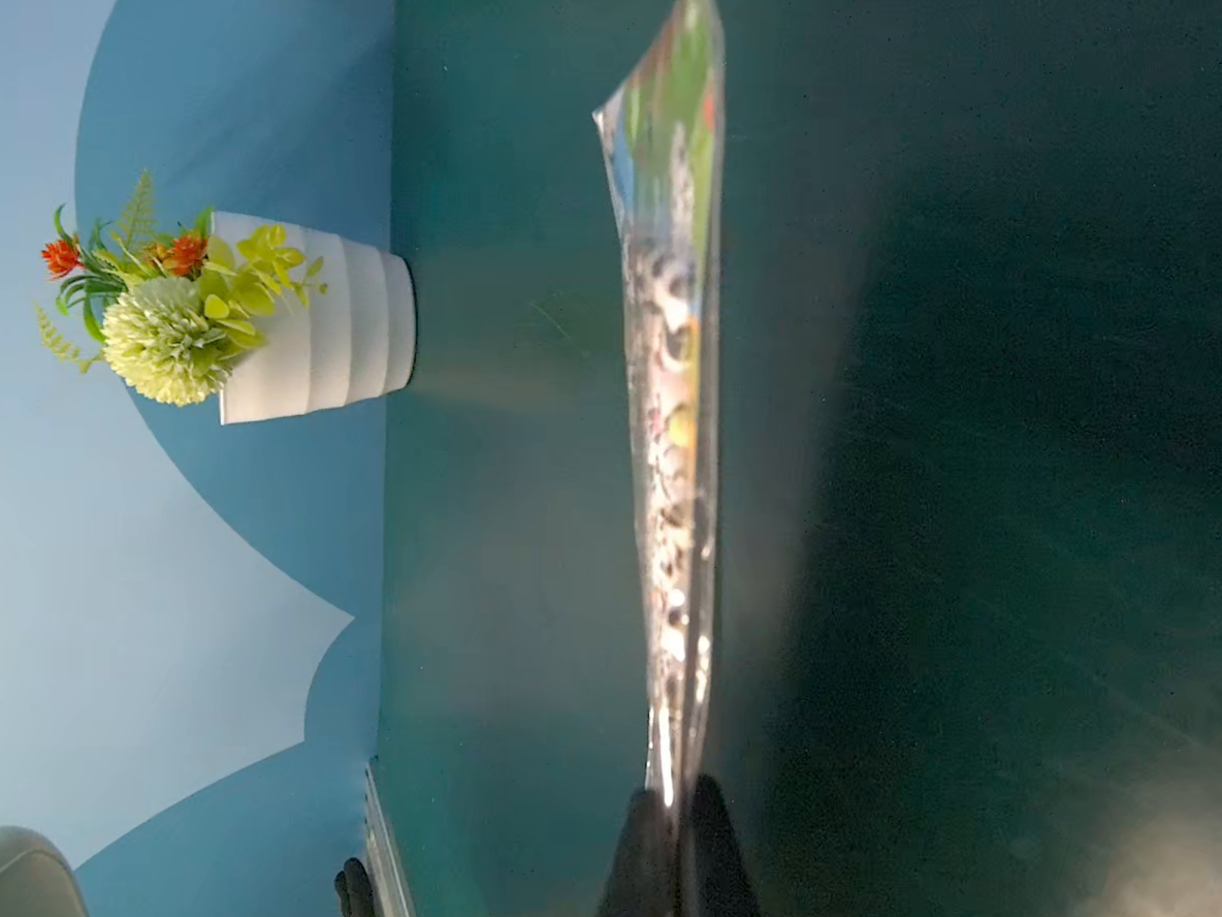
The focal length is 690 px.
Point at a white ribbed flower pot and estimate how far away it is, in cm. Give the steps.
Location: (332, 358)
Edge pixels: (305, 412), (361, 245)
Apparent span = √((361 − 305)² + (412 − 245)²) = 176 px
Physical span ≈ 10.6 cm
Distance from the camera = focal length × physical span / apparent span = 690 × 10.6 / 176 = 41.6 cm
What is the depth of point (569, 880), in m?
0.290
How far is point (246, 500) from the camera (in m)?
0.584
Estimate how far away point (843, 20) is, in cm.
15.0
